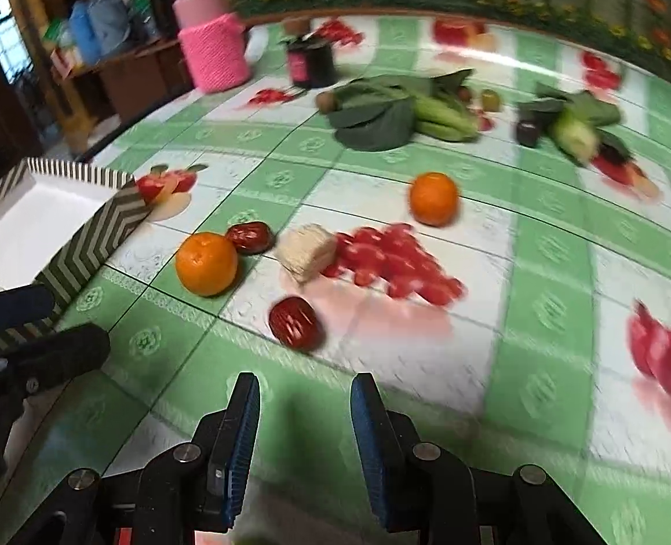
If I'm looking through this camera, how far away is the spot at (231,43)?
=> 38.0 centimetres
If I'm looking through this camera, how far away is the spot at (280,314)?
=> 15.8 centimetres
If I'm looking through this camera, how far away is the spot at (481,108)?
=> 32.8 centimetres
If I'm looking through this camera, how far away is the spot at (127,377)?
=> 15.6 centimetres
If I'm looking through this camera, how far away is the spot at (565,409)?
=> 13.1 centimetres
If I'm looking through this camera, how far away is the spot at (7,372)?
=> 7.0 centimetres
